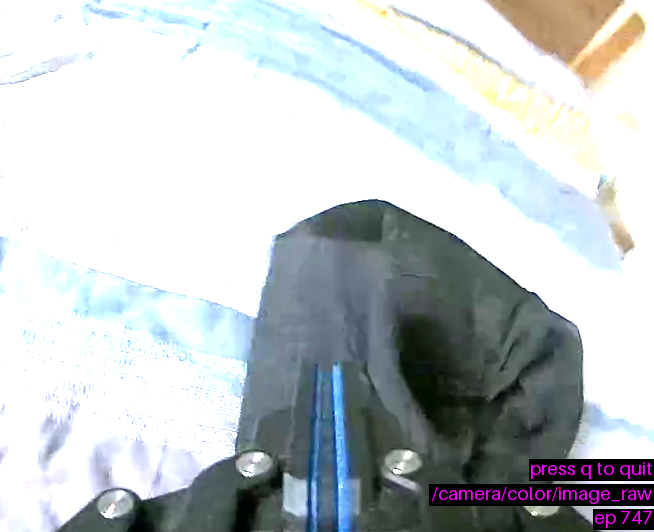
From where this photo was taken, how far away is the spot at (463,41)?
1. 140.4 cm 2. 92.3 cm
2

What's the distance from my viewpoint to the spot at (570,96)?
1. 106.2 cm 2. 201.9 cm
1

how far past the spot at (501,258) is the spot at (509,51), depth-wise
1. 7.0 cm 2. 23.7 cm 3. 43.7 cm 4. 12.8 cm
3

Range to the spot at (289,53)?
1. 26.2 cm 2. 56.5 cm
2

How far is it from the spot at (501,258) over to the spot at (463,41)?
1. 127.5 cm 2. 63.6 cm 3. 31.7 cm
2

